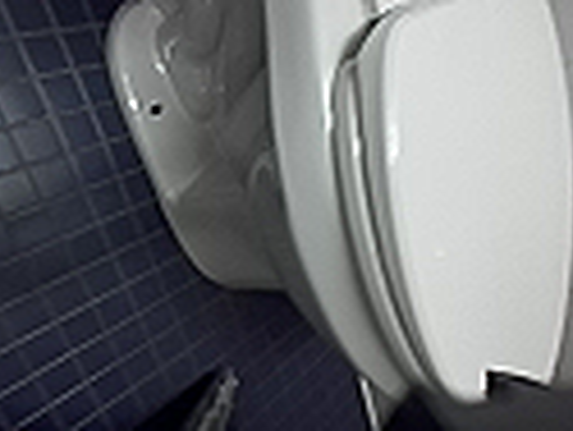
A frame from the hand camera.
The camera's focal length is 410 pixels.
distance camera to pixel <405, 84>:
294 mm
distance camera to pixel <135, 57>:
585 mm
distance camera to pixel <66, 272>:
554 mm
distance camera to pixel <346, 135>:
285 mm
